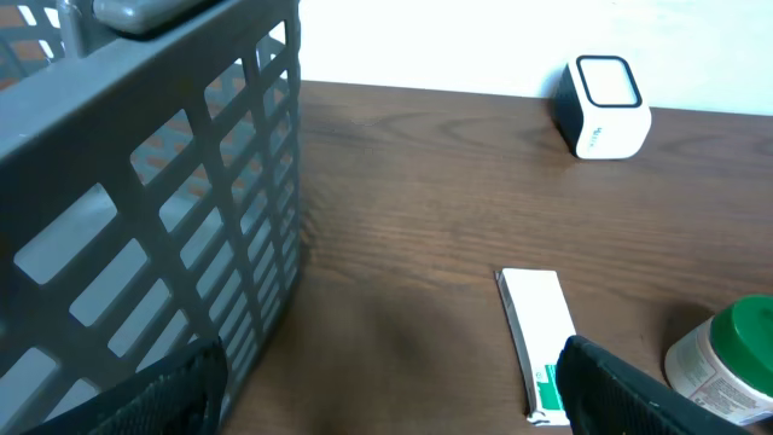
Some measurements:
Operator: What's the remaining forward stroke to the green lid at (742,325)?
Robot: 0.129m
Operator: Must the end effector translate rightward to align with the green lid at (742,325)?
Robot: Yes
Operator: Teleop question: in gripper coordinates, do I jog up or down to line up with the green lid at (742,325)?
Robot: Down
